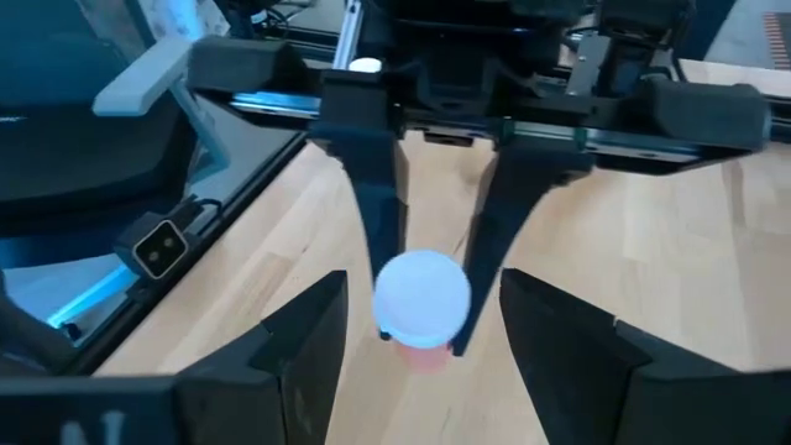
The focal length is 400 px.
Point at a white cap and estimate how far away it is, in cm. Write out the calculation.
Position in the image: (422, 286)
Opposite edges: (373, 299), (470, 299)
Span in pixels = 470 - 373 = 97 px
Actual span ≈ 2.5 cm
Depth = focal length · actual span / span in pixels = 400 · 2.5 / 97 = 10.3 cm
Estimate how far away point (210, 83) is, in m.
0.132
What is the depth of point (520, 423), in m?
0.278
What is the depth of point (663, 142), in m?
0.127
